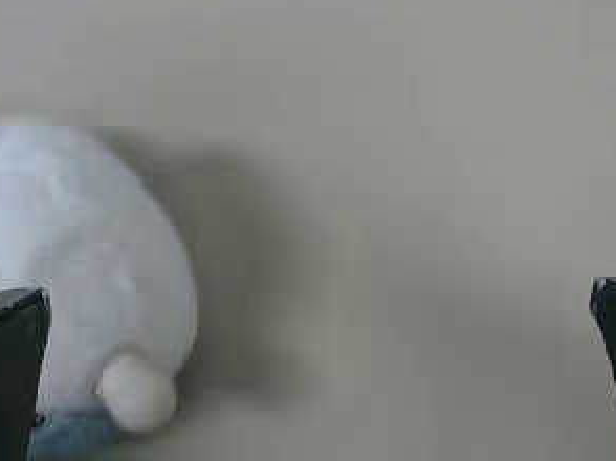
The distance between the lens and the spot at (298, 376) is 21.1 centimeters.
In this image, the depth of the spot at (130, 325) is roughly 18.3 centimeters.
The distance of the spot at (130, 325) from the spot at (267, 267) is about 5.5 centimeters.
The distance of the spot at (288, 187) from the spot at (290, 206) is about 0.7 centimeters.
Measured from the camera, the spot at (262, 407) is 21.0 centimeters away.
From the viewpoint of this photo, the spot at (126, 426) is 18.0 centimeters away.
